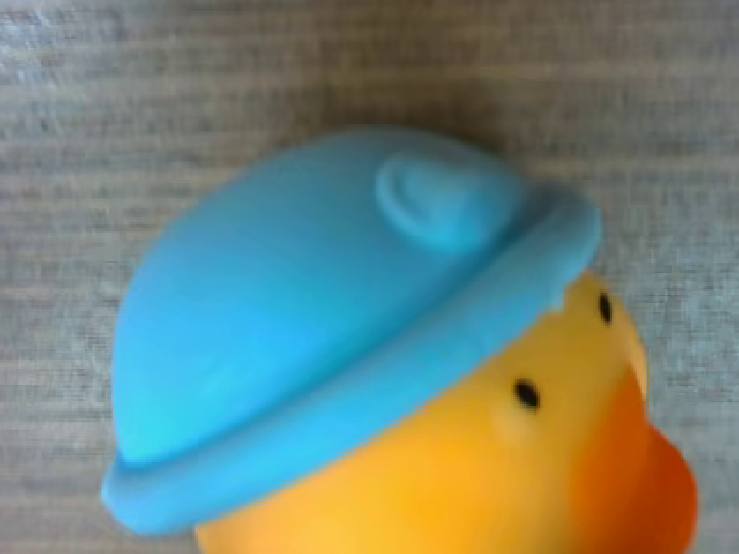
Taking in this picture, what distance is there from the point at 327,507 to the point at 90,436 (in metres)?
0.07

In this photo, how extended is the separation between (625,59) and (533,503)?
5.5 centimetres

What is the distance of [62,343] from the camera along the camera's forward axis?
0.10 meters

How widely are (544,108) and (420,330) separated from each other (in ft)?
0.13

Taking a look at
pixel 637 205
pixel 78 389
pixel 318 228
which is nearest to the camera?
pixel 318 228

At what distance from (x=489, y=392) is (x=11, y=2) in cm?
7.4

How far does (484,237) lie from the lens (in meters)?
0.06

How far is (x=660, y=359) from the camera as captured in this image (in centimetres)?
9.0

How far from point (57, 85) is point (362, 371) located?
59mm

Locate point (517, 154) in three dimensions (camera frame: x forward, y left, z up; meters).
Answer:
(0.077, -0.020, 0.017)

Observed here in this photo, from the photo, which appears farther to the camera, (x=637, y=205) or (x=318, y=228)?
(x=637, y=205)

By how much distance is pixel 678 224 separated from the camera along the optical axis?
0.08 metres

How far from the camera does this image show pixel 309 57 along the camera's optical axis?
0.07 metres

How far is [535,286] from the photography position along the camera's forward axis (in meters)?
0.06

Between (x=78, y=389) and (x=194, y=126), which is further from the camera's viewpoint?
(x=78, y=389)

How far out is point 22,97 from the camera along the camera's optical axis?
3.13 inches

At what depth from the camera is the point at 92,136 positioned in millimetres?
81

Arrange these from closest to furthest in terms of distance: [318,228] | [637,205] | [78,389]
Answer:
[318,228] < [637,205] < [78,389]

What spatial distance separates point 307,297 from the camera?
5.5cm

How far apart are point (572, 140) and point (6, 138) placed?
0.255ft

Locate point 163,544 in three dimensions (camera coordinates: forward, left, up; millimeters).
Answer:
(121, 42, -55)

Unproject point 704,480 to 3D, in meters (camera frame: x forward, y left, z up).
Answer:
(0.102, -0.063, -0.038)

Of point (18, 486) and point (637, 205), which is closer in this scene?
point (637, 205)
